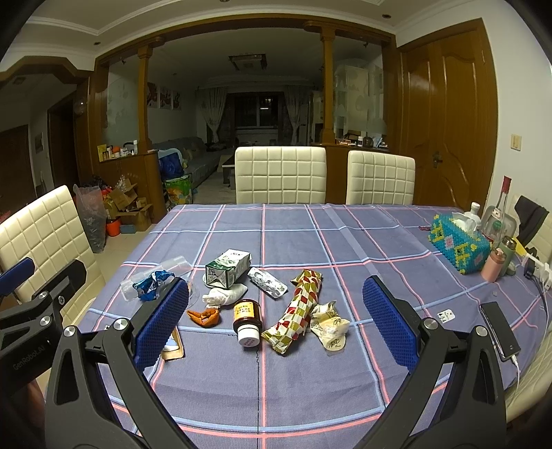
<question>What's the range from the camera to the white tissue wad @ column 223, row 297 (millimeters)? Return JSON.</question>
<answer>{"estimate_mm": 335}</answer>
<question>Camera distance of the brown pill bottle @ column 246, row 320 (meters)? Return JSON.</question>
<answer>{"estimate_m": 0.274}</answer>
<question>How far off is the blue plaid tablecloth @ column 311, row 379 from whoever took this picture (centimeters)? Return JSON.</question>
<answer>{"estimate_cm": 22.2}</answer>
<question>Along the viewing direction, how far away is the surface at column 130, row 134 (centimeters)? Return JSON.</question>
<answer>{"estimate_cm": 224.8}</answer>
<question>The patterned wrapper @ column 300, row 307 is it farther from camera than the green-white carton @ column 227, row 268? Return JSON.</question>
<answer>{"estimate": false}</answer>
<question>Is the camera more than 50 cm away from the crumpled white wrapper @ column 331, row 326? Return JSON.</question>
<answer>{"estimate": false}</answer>
